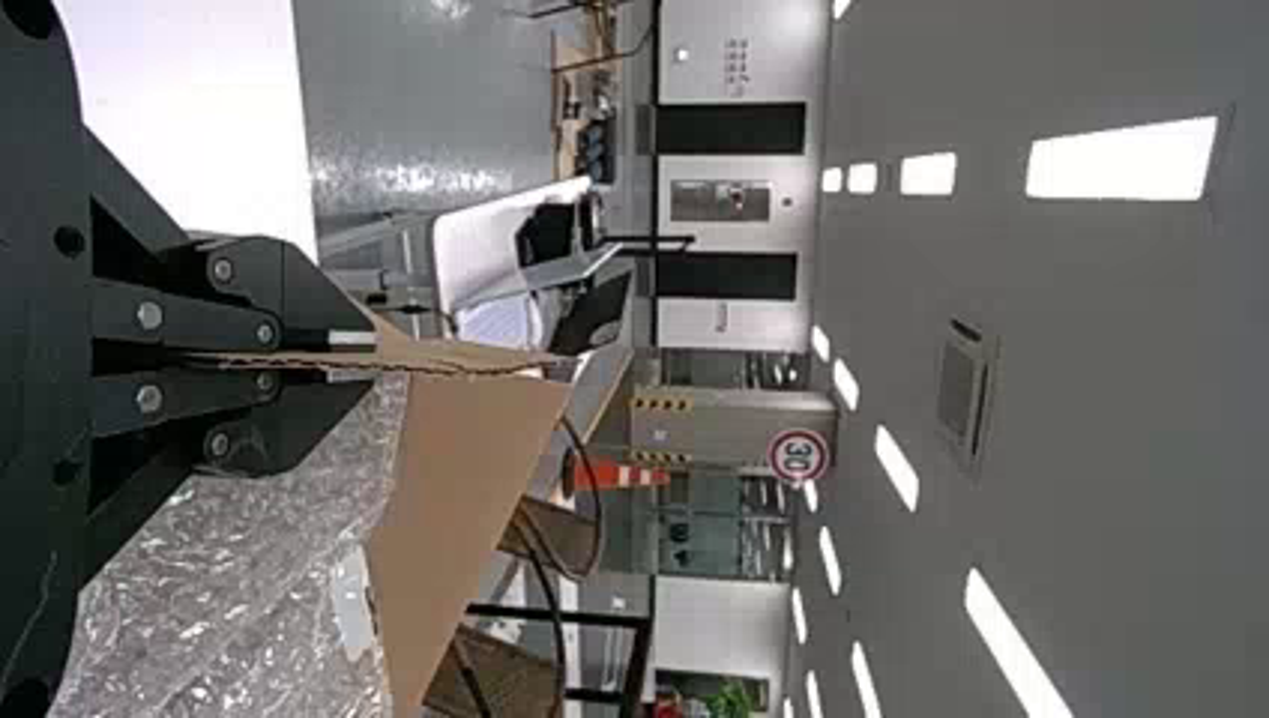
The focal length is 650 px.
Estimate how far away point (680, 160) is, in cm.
1015.5
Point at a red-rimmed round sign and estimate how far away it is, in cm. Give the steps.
Position in the image: (800, 447)
Endpoints: (767, 456), (827, 456)
Size in pixels = 827 - 767 = 60 px
True size ≈ 47.6 cm
Depth = focal length * true size / size in pixels = 650 * 47.6 / 60 = 515.7 cm
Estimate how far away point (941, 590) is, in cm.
435.5
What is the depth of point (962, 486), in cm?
405.8
